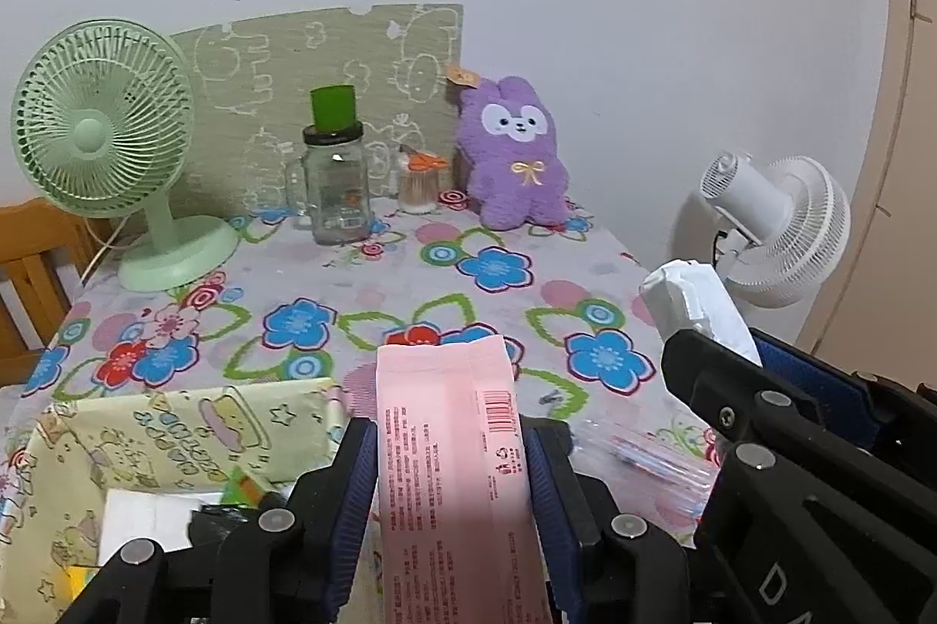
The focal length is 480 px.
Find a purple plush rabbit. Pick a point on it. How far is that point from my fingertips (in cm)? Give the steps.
Where the fingertips would meet: at (446, 434), depth ≈ 13.1 cm
Purple plush rabbit: at (517, 157), depth ≈ 57.3 cm
Ahead = object depth − fingertip depth = 57.3 − 13.1 = 44.2 cm
Right of the fingertips ≈ 8.8 cm
Down from the fingertips ≈ -22.8 cm
Total distance = √(ahead² + right² + down²) = √(44.2² + 8.8² + (-22.8)²) = 50.5 cm
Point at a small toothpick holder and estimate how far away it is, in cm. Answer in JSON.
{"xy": [421, 184], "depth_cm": 61.3}
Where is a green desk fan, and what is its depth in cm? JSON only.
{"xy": [109, 134], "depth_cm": 34.1}
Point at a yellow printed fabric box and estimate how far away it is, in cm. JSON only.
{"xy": [166, 435], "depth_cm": 23.6}
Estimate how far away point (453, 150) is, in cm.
68.1
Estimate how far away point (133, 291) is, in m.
0.491
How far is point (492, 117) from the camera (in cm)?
58.1
